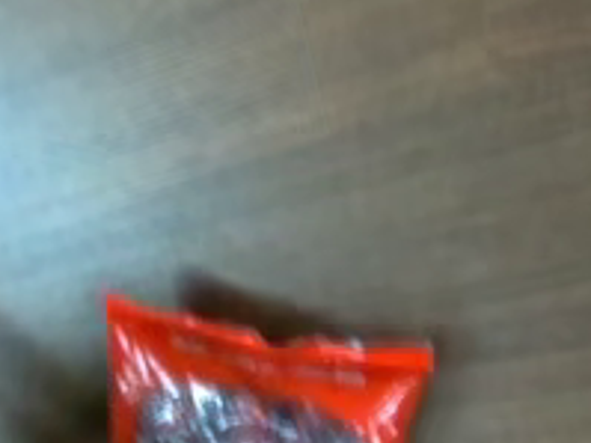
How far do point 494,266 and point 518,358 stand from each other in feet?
0.098

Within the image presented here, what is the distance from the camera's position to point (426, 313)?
0.324 metres

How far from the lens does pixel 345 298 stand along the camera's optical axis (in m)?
0.333

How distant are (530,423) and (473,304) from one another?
41mm

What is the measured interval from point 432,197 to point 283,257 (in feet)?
0.184

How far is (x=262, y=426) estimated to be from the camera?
1.065ft

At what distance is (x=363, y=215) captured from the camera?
1.076 feet

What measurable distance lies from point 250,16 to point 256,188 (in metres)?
0.060

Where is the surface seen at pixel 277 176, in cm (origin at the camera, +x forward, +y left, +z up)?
(33.6, 0.6, 1.6)

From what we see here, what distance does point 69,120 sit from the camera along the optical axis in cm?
36.0

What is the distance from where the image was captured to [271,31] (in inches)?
13.05

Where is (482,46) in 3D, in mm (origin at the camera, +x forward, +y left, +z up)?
(309, -61, 57)

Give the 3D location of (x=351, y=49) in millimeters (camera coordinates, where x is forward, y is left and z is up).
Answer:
(323, -19, 59)

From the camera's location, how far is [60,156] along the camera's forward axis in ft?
1.189

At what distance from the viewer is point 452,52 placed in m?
0.313

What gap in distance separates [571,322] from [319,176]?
0.309 feet

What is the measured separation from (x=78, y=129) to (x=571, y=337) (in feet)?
0.618

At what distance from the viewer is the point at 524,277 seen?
0.313 metres
